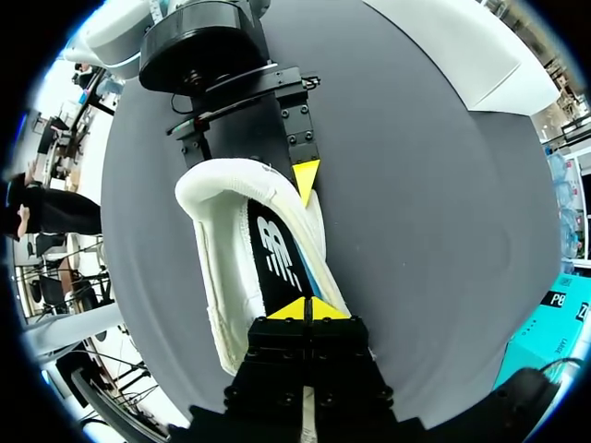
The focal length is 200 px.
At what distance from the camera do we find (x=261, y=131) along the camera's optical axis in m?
0.19

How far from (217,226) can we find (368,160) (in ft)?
0.50

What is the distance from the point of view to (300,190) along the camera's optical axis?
0.475 feet

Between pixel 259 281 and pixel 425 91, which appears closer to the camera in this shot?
pixel 259 281

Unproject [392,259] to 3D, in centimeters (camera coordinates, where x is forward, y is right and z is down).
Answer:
(17.9, 8.3, 3.3)

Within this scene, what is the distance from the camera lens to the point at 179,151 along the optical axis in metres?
0.20

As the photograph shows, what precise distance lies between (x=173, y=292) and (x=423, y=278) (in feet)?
0.99

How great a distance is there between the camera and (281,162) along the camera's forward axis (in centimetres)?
18.9

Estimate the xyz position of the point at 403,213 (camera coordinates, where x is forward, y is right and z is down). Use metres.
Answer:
(0.179, 0.094, -0.014)

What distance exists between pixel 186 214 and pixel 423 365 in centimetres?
35.2

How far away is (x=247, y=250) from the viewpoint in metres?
0.14

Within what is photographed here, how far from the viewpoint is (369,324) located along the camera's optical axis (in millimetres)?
179

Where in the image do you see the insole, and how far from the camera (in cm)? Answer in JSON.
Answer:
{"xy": [272, 254], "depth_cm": 13.5}

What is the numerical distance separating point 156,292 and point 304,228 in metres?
0.25

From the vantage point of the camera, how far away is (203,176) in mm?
73

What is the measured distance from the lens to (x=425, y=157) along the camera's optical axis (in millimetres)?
178

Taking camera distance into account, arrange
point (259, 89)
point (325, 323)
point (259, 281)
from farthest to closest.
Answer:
1. point (259, 281)
2. point (259, 89)
3. point (325, 323)

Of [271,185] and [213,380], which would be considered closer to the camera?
[271,185]
